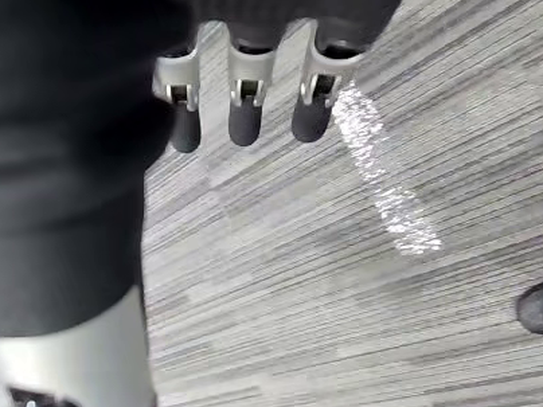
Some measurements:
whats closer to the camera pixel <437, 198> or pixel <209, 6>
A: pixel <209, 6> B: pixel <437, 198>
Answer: A
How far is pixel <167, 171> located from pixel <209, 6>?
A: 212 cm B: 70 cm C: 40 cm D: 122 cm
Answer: B
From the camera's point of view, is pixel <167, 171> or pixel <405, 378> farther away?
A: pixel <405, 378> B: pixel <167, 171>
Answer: B
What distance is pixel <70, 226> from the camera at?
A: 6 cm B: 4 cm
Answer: A
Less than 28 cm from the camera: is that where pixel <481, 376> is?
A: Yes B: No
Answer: B
